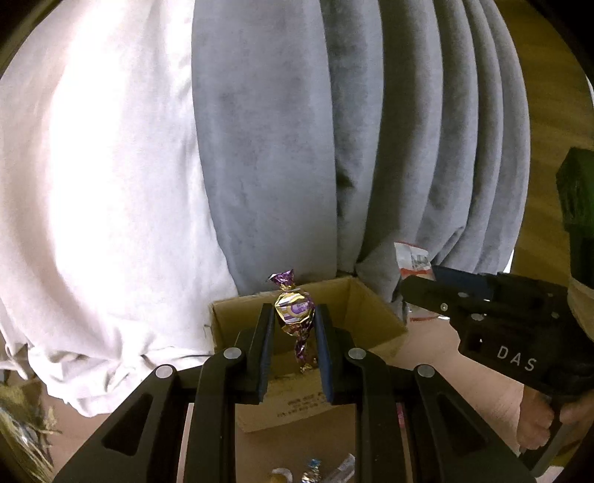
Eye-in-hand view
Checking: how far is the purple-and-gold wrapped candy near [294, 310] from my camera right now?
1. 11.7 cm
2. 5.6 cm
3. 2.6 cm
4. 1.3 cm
1. 11.7 cm

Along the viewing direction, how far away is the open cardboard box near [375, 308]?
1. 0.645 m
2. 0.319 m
2. 0.319 m

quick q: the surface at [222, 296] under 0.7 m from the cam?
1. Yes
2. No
1. Yes

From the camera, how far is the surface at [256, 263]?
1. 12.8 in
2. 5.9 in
1. 12.8 in

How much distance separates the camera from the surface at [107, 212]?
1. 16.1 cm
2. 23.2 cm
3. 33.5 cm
1. 16.1 cm

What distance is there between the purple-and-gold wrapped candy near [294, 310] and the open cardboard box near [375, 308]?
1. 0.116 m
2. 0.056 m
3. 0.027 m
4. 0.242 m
4. 0.242 m

